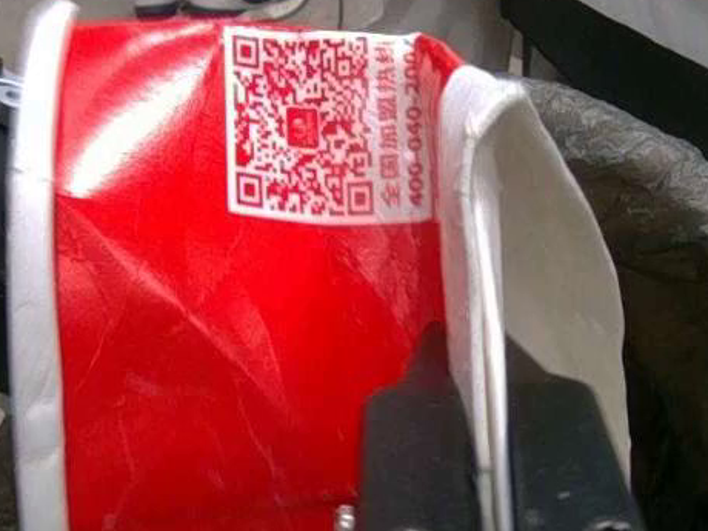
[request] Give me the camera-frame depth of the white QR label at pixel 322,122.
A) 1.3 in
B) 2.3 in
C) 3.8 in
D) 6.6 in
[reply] D
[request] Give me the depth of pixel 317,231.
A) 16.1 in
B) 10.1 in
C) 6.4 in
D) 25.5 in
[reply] C
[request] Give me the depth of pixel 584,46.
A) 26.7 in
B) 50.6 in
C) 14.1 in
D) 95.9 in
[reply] A
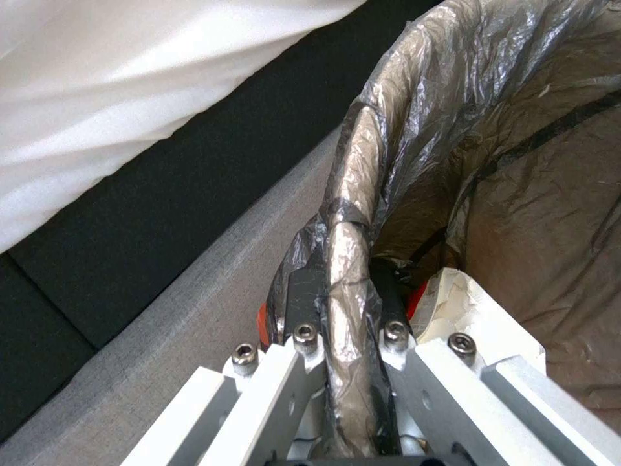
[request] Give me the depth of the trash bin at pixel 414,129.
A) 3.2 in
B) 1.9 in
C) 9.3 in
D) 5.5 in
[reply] D
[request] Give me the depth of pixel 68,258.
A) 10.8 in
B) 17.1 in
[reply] A
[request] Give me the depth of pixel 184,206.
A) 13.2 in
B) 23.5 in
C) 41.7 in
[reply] A
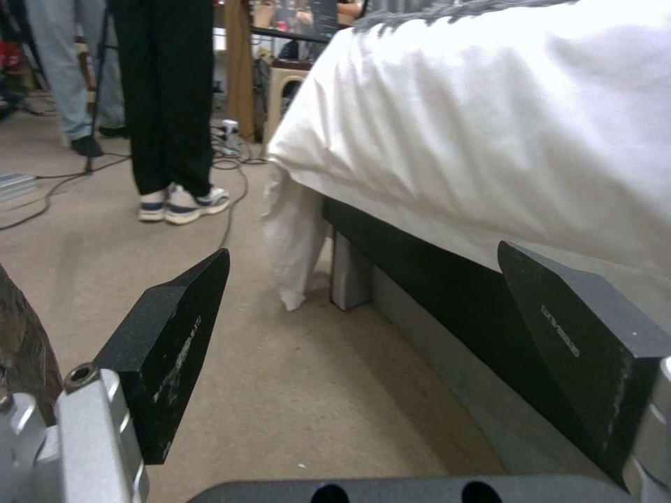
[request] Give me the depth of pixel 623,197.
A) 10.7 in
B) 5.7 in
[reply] A
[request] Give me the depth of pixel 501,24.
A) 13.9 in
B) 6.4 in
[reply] A
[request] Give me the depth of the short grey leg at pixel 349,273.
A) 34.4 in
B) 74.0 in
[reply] A
